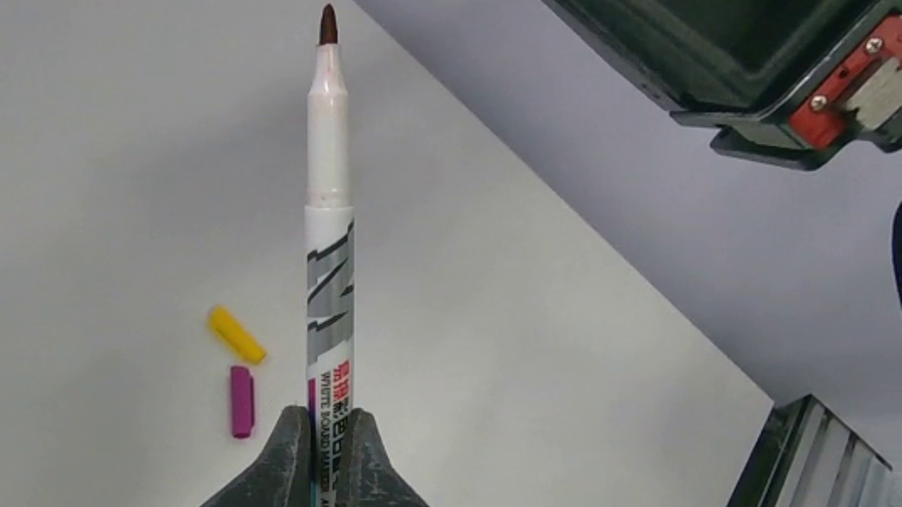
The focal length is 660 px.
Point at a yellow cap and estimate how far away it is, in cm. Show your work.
Location: (224, 324)
Opposite edges: (210, 311), (261, 362)
Apparent span = sqrt((261 - 210)^2 + (362 - 311)^2) = 72 px
True span ≈ 4.4 cm
Distance from the camera = focal length * true span / apparent span = 660 * 4.4 / 72 = 40.3 cm
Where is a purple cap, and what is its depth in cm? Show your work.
Location: (242, 405)
Opposite edges: (242, 366), (242, 437)
Apparent span = 437 - 366 = 71 px
True span ≈ 4.2 cm
Distance from the camera = focal length * true span / apparent span = 660 * 4.2 / 71 = 39.0 cm
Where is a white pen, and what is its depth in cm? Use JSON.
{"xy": [328, 212], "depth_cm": 12.6}
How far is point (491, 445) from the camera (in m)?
0.433
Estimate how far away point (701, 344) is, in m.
0.572
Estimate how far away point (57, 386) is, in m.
0.346
